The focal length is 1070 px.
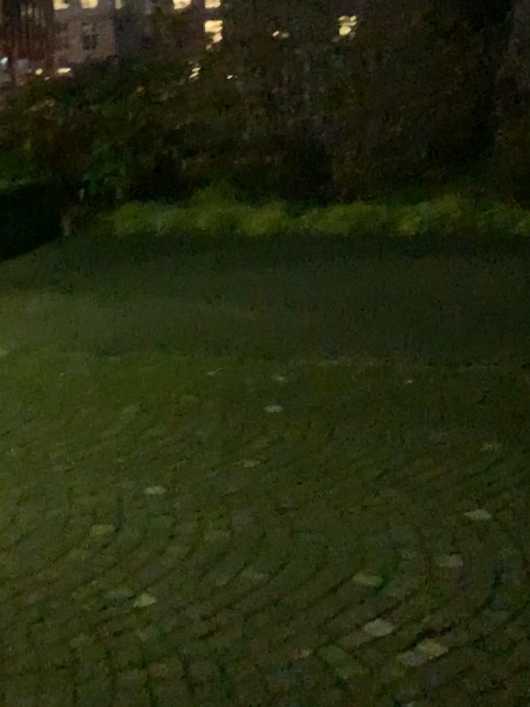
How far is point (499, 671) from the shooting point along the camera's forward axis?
2967 millimetres

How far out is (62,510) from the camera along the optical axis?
406 cm

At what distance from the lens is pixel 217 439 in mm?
4826

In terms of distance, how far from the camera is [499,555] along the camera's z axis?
367cm

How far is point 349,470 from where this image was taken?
447 cm

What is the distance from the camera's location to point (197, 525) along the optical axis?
3.92 metres

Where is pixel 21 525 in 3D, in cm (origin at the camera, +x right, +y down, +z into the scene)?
(-89, 63, 393)

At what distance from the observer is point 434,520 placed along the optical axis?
3.97 metres

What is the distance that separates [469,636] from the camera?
3.15m

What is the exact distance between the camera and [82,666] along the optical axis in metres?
3.00

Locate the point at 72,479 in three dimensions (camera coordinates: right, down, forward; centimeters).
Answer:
(-79, 52, 436)
